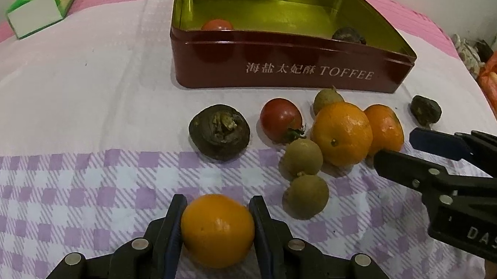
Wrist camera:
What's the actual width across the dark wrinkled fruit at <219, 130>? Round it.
I'd say 0.03 m.

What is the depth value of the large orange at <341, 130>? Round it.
Its depth is about 0.12 m.

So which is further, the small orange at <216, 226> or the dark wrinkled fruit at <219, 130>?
The dark wrinkled fruit is further.

